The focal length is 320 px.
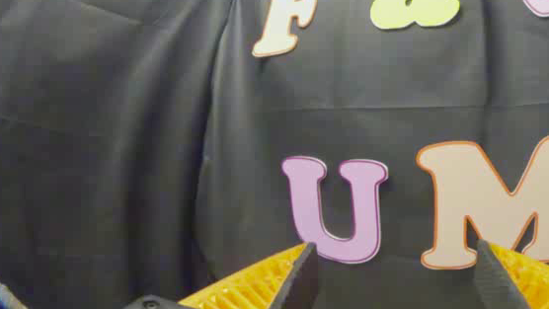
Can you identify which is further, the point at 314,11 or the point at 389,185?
the point at 314,11

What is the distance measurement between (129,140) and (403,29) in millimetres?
778

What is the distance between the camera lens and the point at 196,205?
38.23 inches

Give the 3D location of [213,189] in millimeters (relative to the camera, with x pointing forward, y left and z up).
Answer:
(953, 186, -117)

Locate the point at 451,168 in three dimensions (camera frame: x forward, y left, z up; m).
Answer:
(0.551, -0.333, -0.037)

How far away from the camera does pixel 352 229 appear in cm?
72.3

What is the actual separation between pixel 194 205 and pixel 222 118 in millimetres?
309

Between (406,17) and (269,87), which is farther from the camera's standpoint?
(269,87)

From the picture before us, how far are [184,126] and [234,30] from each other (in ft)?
1.288

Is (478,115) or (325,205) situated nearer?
(478,115)

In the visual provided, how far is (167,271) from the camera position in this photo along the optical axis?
84.4cm

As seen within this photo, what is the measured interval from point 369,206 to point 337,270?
0.209 meters

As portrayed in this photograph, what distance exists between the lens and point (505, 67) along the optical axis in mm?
485

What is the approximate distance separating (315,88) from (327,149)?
0.176 m

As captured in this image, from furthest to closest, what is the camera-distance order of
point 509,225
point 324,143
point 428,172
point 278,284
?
point 324,143 → point 428,172 → point 509,225 → point 278,284

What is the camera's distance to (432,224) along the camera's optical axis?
586 mm

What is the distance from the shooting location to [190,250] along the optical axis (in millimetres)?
930

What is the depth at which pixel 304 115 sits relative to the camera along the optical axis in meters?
0.796

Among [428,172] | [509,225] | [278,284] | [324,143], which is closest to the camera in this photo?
[278,284]

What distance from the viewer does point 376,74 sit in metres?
0.668

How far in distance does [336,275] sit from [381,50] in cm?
62.4

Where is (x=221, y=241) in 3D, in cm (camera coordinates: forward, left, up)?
(93.1, 17.4, -28.9)

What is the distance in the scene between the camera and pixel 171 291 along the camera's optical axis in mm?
837
